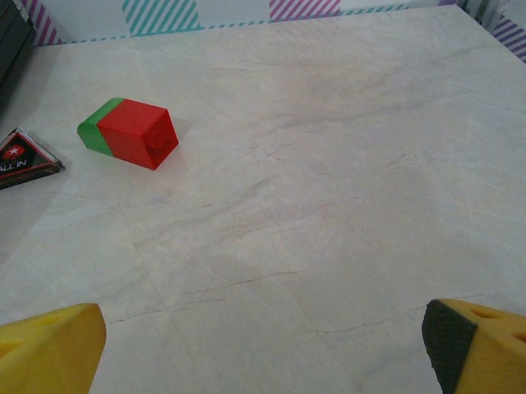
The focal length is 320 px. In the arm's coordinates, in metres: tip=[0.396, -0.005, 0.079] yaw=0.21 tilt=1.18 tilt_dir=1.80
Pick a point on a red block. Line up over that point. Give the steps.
Red block: at (137, 130)
Spot straight below the gripper: (272, 375)
Error right in the picture: about -0.083 m
Error up in the picture: about 0.137 m
Picture right, in the arm's axes = (cos(yaw), sin(yaw)) = (cos(0.21), sin(0.21)) = (0.978, 0.208)
Picture up, in the arm's axes = (-sin(yaw), cos(yaw)) = (-0.208, 0.978)
Move = error right * picture right + error up * picture up = -0.083 * (0.978, 0.208) + 0.137 * (-0.208, 0.978) = (-0.110, 0.117) m
Goal = tip + move = (0.396, -0.005) + (-0.110, 0.117) = (0.286, 0.112) m
Length of the move = sqrt((-0.110)^2 + 0.117^2) = 0.161 m
Lined up before the move (within 0.02 m)? 0.161 >= 0.02, so no
